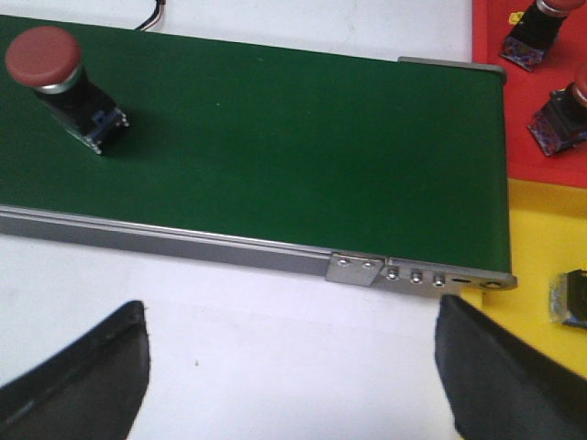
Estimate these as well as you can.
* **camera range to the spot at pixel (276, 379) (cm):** 32
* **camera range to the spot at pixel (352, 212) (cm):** 29
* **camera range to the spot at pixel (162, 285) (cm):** 34
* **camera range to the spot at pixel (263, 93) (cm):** 32
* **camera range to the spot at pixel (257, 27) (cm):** 43
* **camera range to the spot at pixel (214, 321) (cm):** 33
